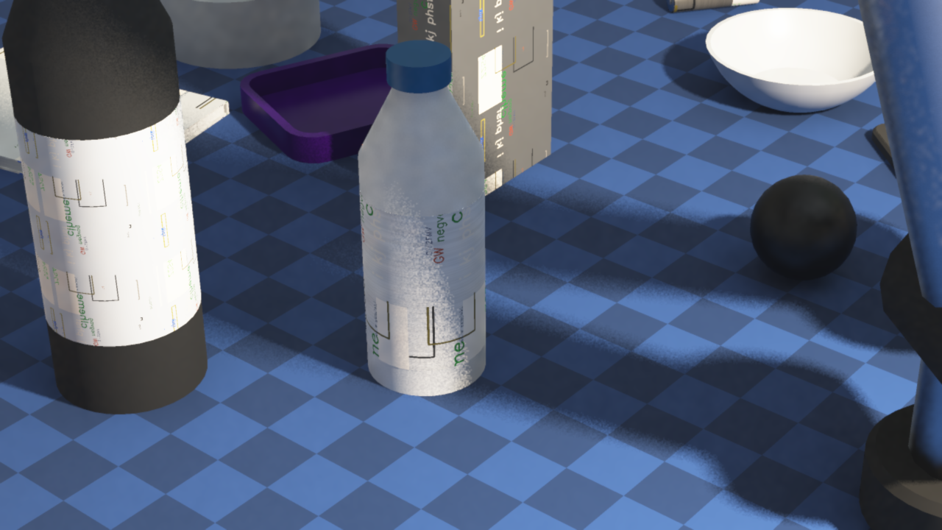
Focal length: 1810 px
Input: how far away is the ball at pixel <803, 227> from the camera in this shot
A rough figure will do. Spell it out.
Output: ninety-four centimetres
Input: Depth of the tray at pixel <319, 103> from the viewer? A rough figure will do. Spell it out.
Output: one hundred sixteen centimetres
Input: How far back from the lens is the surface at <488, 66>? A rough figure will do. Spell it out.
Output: one hundred two centimetres
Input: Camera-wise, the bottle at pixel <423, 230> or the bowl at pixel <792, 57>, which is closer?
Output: the bottle
